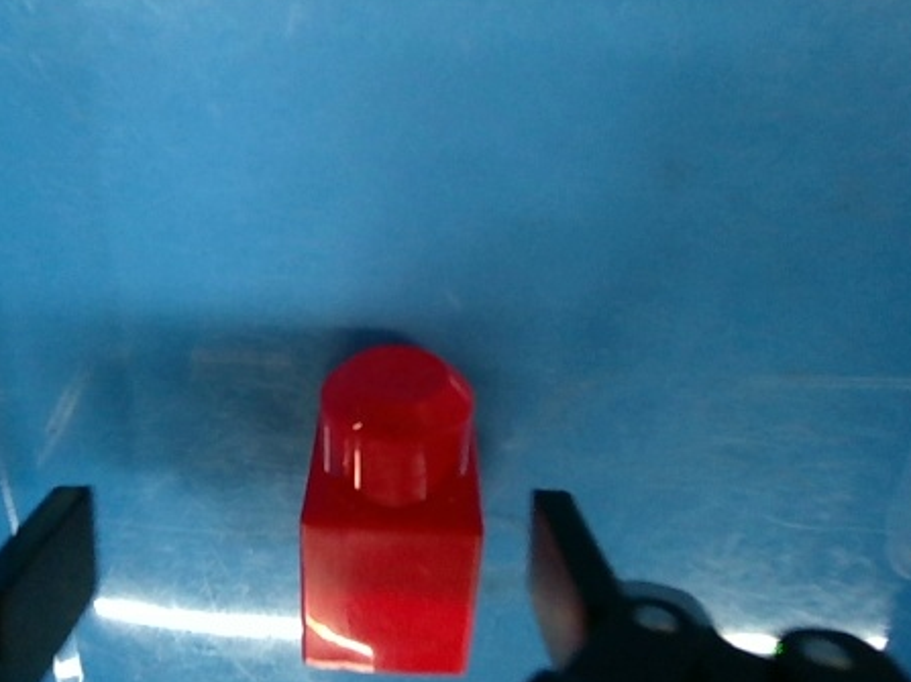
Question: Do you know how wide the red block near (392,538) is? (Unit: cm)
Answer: 3.1

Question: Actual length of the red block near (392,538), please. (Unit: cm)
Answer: 6.1

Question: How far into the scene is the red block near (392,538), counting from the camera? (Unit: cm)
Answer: 13.5

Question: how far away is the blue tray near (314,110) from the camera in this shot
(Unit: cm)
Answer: 13.3

